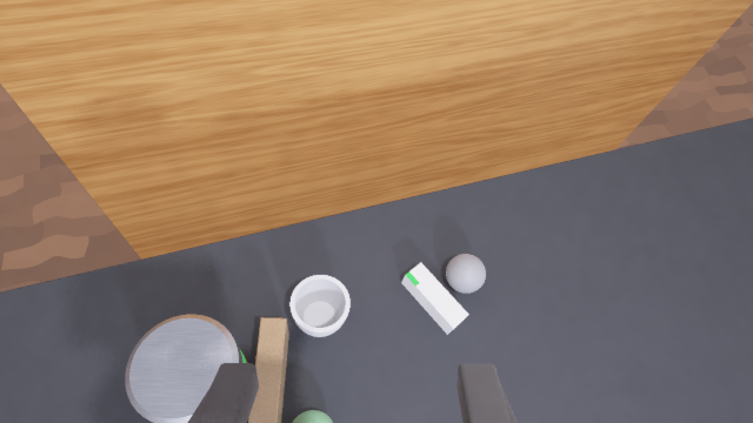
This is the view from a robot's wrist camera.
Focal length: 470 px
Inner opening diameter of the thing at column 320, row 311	0.045 m
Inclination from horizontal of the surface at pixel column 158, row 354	0°
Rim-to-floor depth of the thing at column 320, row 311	0.042 m
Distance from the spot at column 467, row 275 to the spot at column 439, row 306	0.041 m
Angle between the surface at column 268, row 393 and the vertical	90°
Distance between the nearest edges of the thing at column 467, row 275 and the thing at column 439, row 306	0.010 m
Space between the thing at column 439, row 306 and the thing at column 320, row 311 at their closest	0.065 m
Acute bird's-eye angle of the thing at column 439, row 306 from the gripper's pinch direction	49°
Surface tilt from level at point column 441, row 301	0°
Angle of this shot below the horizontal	60°
